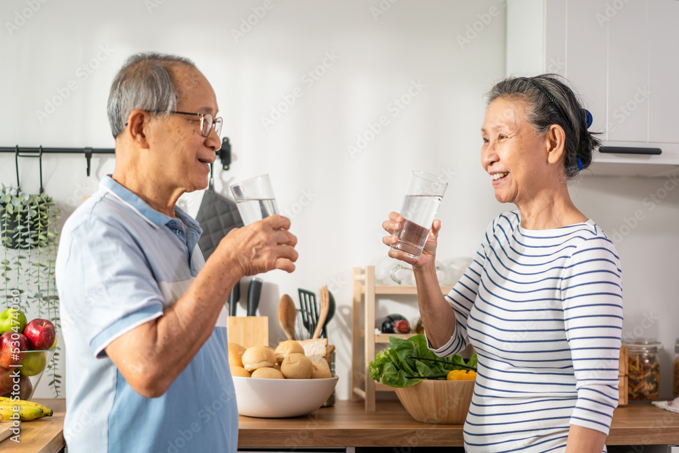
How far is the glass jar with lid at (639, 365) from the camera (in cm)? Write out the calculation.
Edges: (642, 338), (642, 400)
Real span: about 23.1 cm
Span in pixels = 400 - 338 = 62 px
Focal length: about 550 px
Distance = focal length * real span / span in pixels = 550 * 23.1 / 62 = 204.9 cm
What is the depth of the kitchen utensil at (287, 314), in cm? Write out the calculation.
Edges: (287, 294), (287, 339)
Real span: about 16.0 cm
Span in pixels = 339 - 294 = 45 px
Distance = focal length * real span / span in pixels = 550 * 16.0 / 45 = 195.6 cm
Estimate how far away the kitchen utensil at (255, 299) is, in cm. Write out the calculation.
Edges: (257, 277), (250, 316)
Real span: about 14.2 cm
Span in pixels = sqrt((257 - 250)^2 + (316 - 277)^2) = 40 px
Distance = focal length * real span / span in pixels = 550 * 14.2 / 40 = 195.2 cm
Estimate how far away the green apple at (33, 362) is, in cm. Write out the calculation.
Edges: (21, 363), (46, 363)
Real span: about 6.6 cm
Span in pixels = 46 - 21 = 25 px
Distance = focal length * real span / span in pixels = 550 * 6.6 / 25 = 145.2 cm
